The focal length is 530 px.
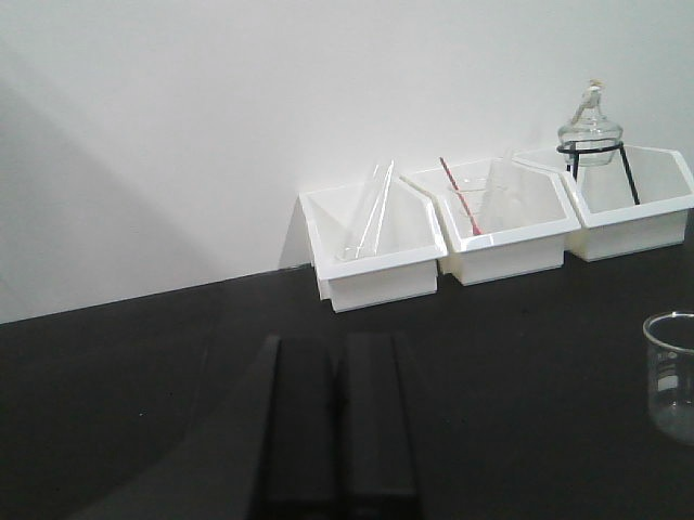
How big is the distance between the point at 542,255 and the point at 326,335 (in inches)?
11.31

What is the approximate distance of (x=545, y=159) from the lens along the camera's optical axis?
0.83 metres

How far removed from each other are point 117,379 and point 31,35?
478mm

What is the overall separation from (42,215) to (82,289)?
12.5 centimetres

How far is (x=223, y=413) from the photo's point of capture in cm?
8.8

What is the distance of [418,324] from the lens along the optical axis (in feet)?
1.95

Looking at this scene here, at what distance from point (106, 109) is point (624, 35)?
2.546 feet

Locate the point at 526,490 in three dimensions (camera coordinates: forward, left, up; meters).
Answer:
(0.352, -0.125, -0.166)

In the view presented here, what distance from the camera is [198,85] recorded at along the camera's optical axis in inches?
30.13

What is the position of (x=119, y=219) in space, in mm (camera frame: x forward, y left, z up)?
(800, 319, 24)

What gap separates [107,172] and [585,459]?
693 millimetres

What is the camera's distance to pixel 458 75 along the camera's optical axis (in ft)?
2.65

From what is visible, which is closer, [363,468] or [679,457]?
[363,468]

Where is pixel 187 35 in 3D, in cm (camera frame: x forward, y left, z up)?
(74.7, 20.4, 27.8)

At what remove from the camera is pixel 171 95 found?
0.77 m

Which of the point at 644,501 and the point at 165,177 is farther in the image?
the point at 165,177

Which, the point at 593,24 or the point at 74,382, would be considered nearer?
the point at 74,382

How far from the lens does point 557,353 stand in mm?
494

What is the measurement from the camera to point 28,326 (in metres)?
0.79

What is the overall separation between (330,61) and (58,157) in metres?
0.41

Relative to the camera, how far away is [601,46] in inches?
32.40

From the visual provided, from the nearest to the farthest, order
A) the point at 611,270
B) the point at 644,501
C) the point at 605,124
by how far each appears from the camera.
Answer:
the point at 644,501 < the point at 611,270 < the point at 605,124

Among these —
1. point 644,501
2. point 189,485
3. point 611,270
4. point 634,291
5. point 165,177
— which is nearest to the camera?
point 189,485
